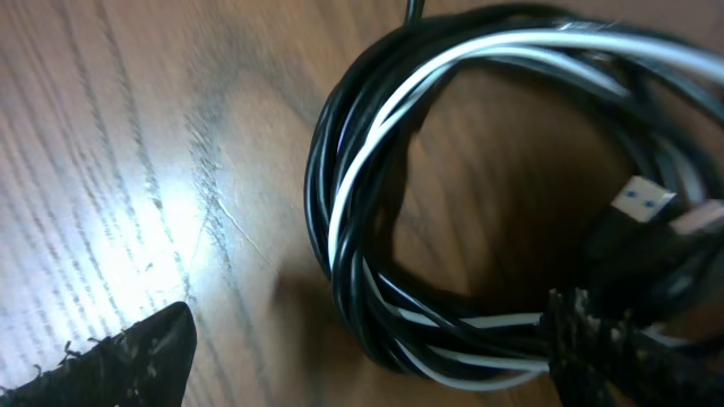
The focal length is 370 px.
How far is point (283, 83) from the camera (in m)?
0.14
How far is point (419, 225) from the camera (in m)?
0.14
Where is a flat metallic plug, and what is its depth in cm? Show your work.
Position in the image: (639, 204)
Opposite edges: (594, 262), (658, 184)
Apparent span = √((658 - 594)² + (262 - 184)²) = 101 px
Actual span ≈ 3.2 cm
Depth = focal length × actual span / apparent span = 370 × 3.2 / 101 = 11.7 cm
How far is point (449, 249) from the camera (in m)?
0.14
